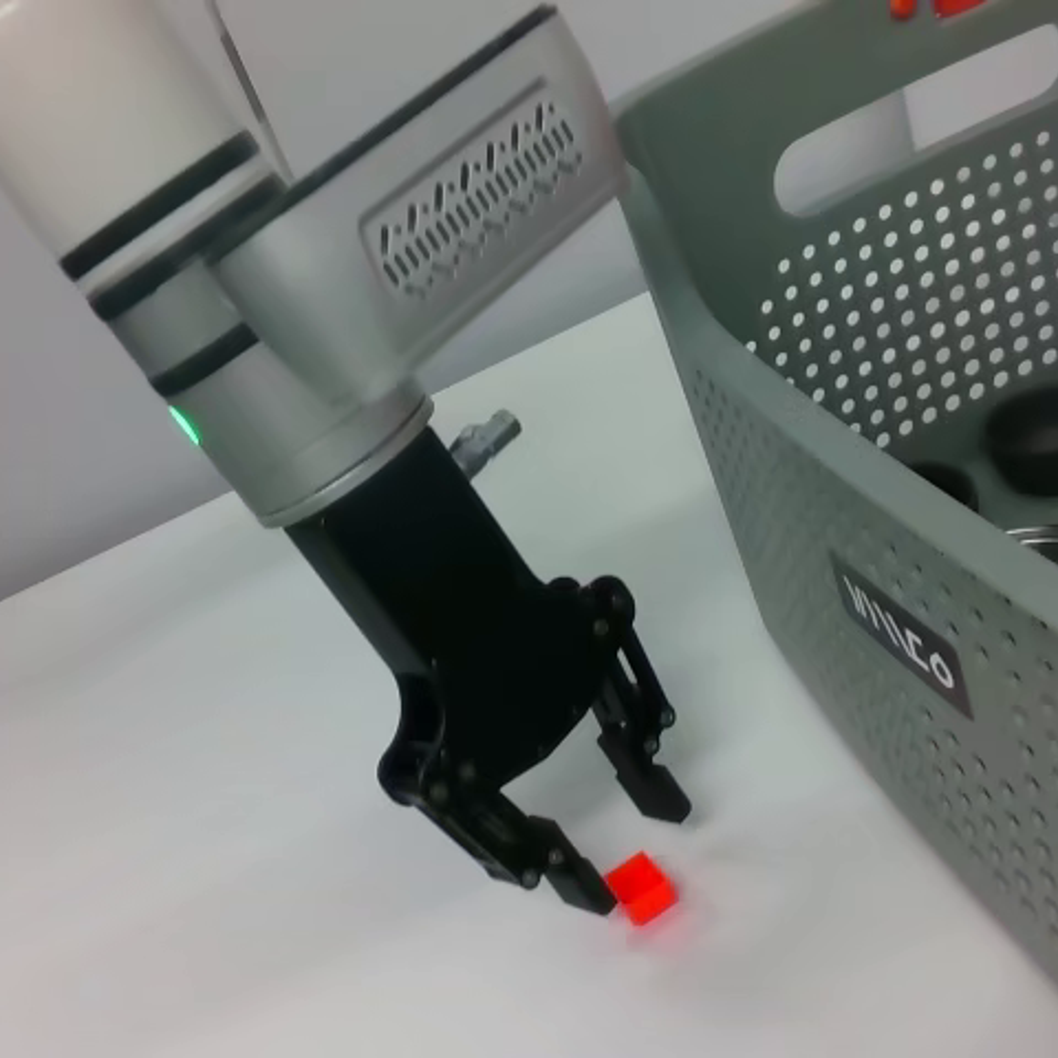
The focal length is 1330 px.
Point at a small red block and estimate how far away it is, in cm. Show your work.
Location: (640, 889)
Edge pixels: (624, 862), (661, 917)
Span in the image = √((661 - 624)² + (917 - 862)²) = 66 px
Actual span ≈ 1.9 cm
Distance = focal length × actual span / span in the image = 1330 × 1.9 / 66 = 38.3 cm
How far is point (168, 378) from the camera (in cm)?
30.6
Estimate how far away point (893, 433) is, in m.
0.50
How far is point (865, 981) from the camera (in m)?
0.36
